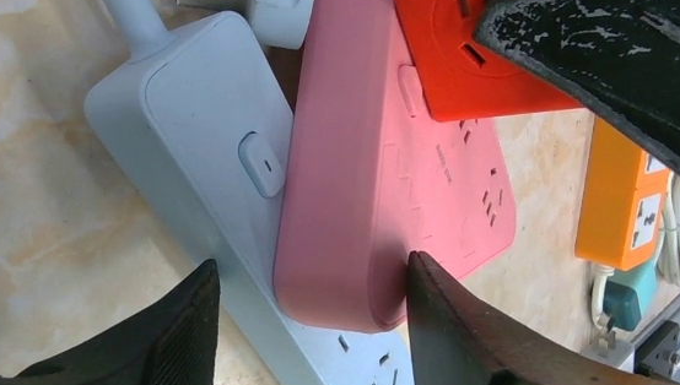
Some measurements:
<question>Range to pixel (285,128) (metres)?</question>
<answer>0.144 m.</answer>
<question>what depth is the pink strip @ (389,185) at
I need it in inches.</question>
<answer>5.4 in.</answer>
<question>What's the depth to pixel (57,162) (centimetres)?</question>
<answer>13.9 cm.</answer>
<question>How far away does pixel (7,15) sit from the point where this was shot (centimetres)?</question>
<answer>12.5 cm.</answer>
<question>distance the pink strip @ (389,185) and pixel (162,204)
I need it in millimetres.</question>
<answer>58 mm.</answer>
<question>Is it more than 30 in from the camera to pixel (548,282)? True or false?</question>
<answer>False.</answer>
